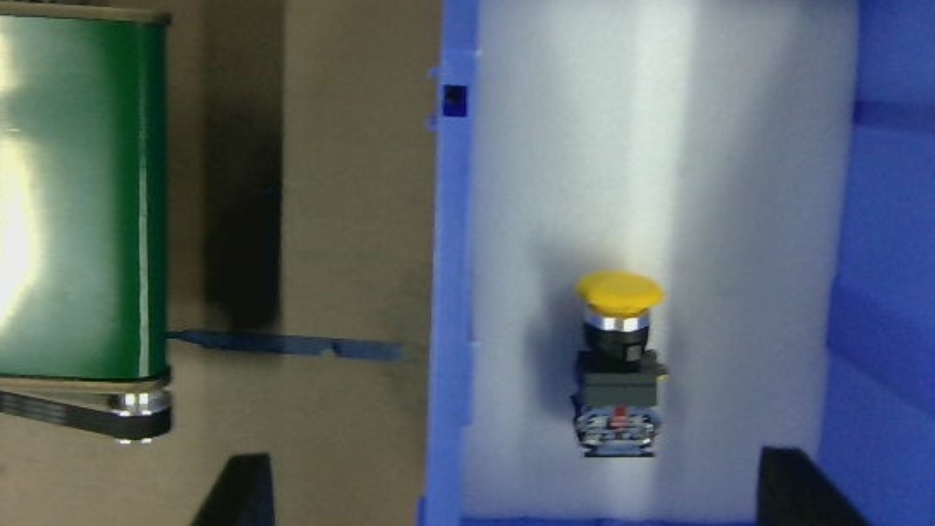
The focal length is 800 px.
To line the gripper up with the yellow button near <611, 293>, it needs to move 6 cm to the right.
The axial distance from the jaws to the yellow button near <611, 293> is 20 cm.
